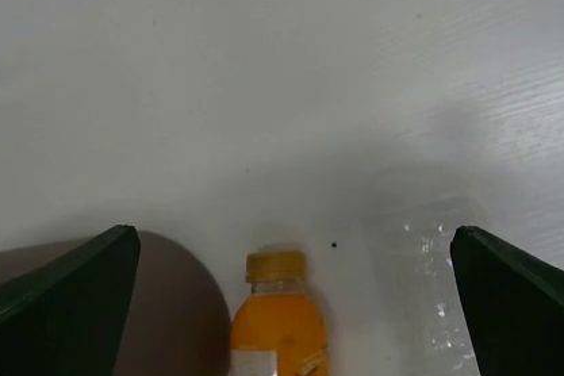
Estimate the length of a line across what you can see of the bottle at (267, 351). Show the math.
Real span: about 5.8 cm
Opposite edges: (232, 354), (326, 348)
Apparent span = sqrt((326 - 232)^2 + (354 - 348)^2) = 94 px
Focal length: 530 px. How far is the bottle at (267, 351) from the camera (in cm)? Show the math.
Distance = focal length * real span / apparent span = 530 * 5.8 / 94 = 32.7 cm
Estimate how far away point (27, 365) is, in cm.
8.9
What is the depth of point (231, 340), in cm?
32.6
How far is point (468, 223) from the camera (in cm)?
33.7
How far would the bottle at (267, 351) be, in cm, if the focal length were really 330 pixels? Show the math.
Distance = focal length * real span / apparent span = 330 * 5.8 / 94 = 20.4 cm
